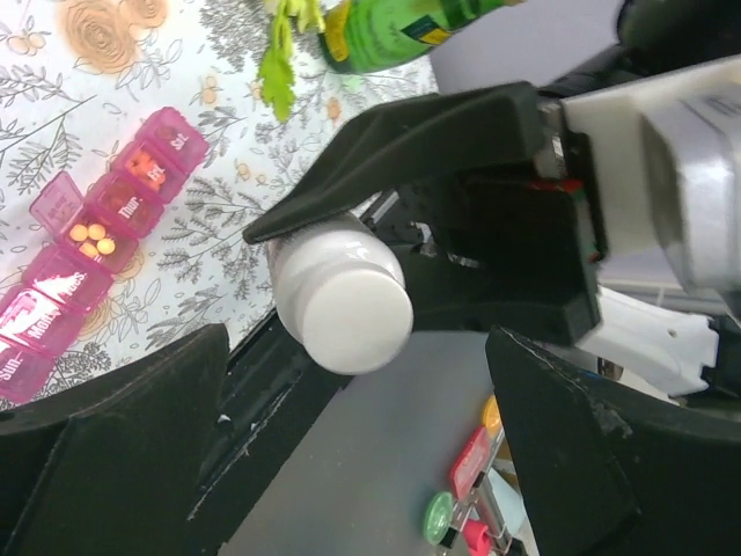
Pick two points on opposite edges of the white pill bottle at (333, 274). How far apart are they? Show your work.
Physical span ≈ 5.9 cm
Opposite edges: (317, 222), (365, 372)
Span in the image = √((365 - 317)² + (372 - 222)²) = 157 px
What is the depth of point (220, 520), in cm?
38.4
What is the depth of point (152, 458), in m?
0.095
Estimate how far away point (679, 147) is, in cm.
10.2
